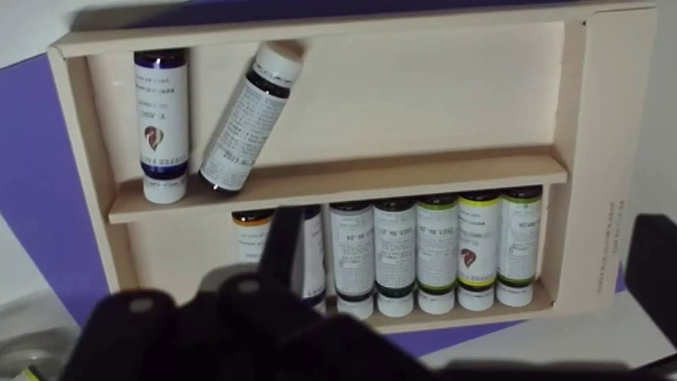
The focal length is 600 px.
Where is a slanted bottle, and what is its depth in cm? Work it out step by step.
Location: (250, 119)
Opposite edges: (228, 101), (275, 124)
Apparent span = sqrt((275 - 228)^2 + (124 - 101)^2) = 52 px
Real span: about 2.7 cm
Depth = focal length * real span / apparent span = 600 * 2.7 / 52 = 31.2 cm
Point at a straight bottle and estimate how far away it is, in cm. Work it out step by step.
Location: (163, 110)
Opposite edges: (138, 128), (190, 125)
Apparent span = sqrt((190 - 138)^2 + (128 - 125)^2) = 52 px
Real span: about 2.4 cm
Depth = focal length * real span / apparent span = 600 * 2.4 / 52 = 27.7 cm
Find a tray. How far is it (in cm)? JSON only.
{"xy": [604, 152], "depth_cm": 32.1}
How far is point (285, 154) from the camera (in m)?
0.329
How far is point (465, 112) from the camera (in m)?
0.331
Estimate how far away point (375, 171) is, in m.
0.336
